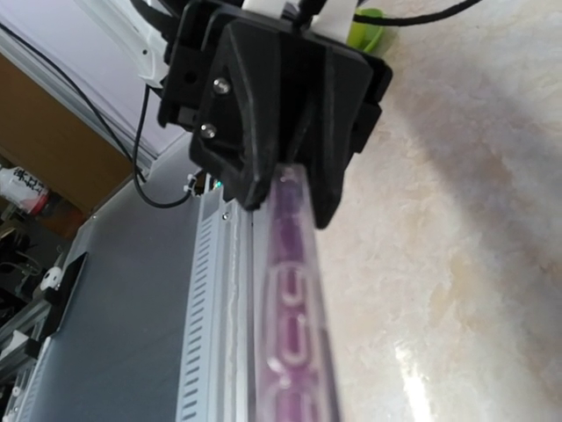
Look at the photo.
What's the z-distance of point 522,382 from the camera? The camera is 20.1 cm from point 522,382.
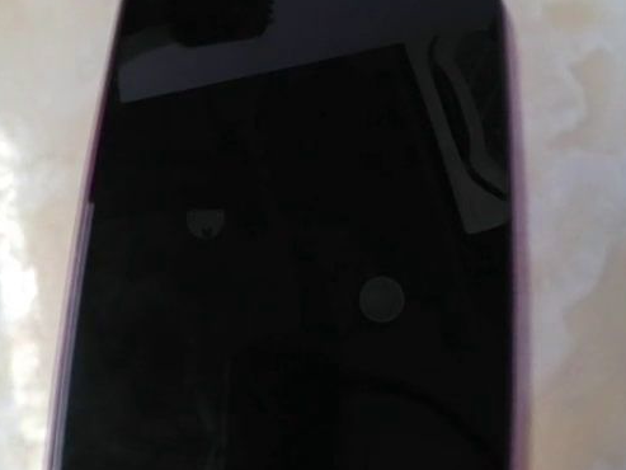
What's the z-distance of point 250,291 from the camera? The camera is 10.2 cm from point 250,291.
